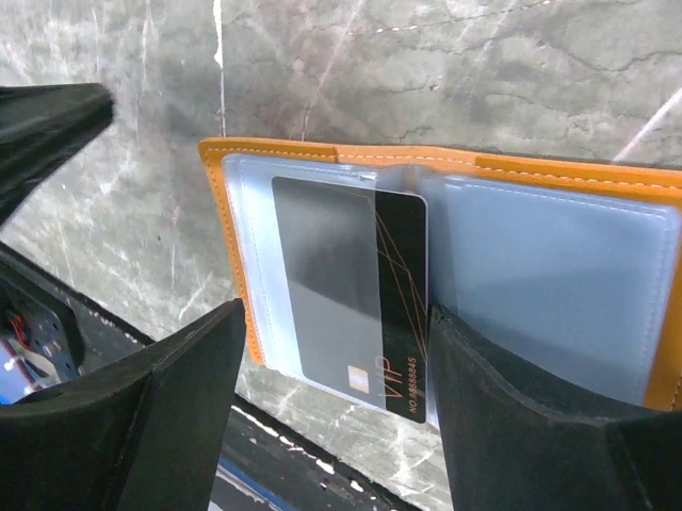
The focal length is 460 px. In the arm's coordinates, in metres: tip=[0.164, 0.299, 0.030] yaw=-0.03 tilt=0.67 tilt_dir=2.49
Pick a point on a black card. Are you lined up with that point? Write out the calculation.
Black card: at (354, 229)
Where the gripper would land if it went straight down: (349, 297)
Gap right in the picture ~ 0.002 m
Gap up in the picture ~ 0.026 m
Picture right, in the arm's axes = (cos(yaw), sin(yaw)) = (cos(-0.03), sin(-0.03)) = (1.000, -0.030)
Picture up, in the arm's axes = (-sin(yaw), cos(yaw)) = (0.030, 1.000)
Move = gap right * picture right + gap up * picture up = 0.002 * (1.000, -0.030) + 0.026 * (0.030, 1.000) = (0.003, 0.026) m
New position = tip + move = (0.164, 0.299) + (0.003, 0.026) = (0.167, 0.325) m
Distance to move = sqrt(0.003**2 + 0.026**2) = 0.026 m
Lined up (within 0.02 m)? 0.026 >= 0.02, so no
